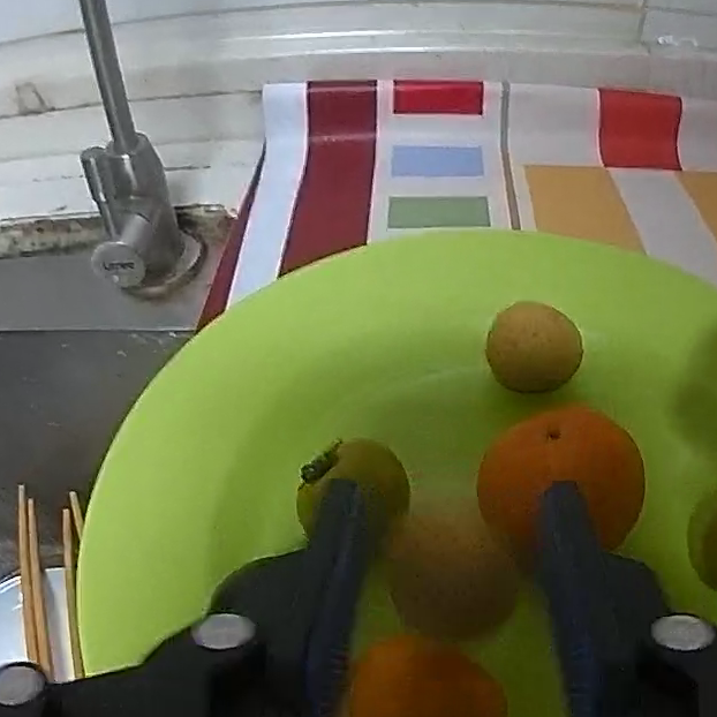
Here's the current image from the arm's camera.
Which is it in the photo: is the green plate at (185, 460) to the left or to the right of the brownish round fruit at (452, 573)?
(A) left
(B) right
(A) left
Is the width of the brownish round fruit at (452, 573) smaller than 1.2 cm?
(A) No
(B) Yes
(A) No
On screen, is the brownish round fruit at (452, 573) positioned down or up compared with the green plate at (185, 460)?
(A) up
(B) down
(B) down
